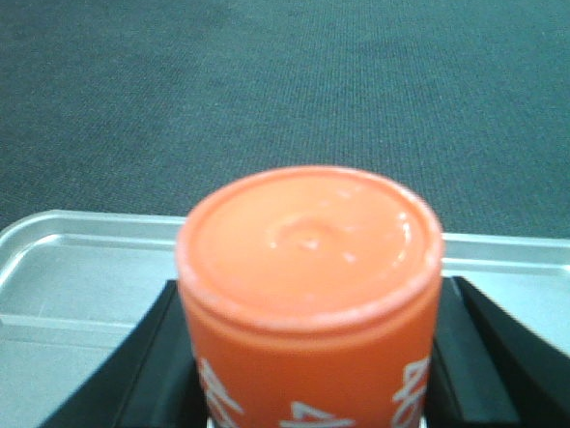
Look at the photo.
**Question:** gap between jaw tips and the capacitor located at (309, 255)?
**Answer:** approx. 48 millimetres

